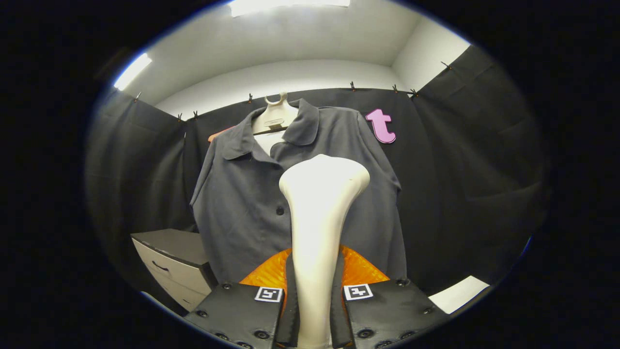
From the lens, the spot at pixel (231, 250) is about 0.282 meters away.
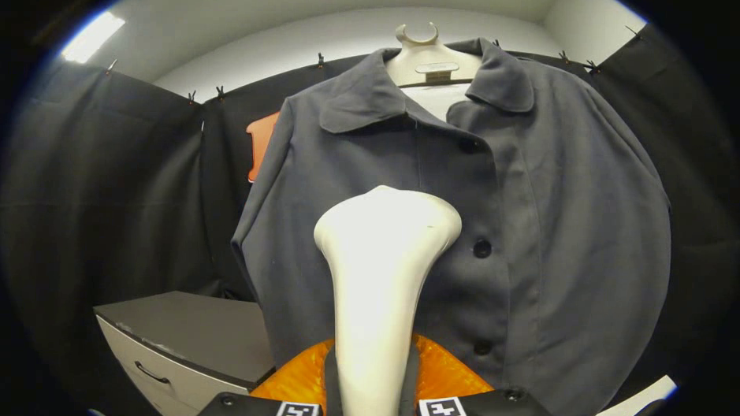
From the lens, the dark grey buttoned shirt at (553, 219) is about 0.183 meters away.
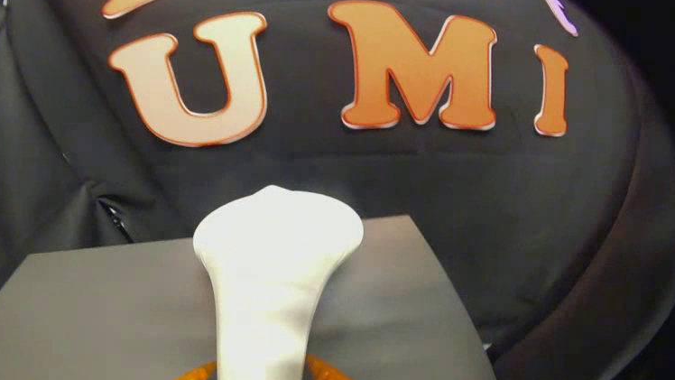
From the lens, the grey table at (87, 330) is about 0.151 meters away.
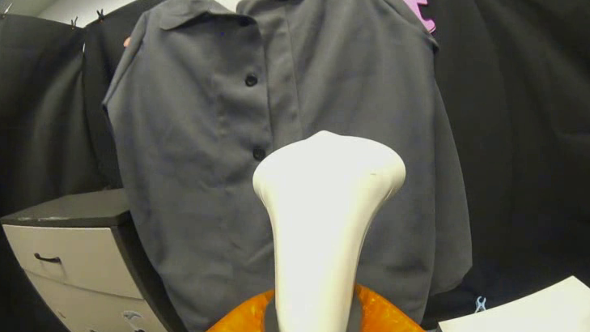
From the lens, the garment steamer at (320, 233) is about 0.117 meters away.
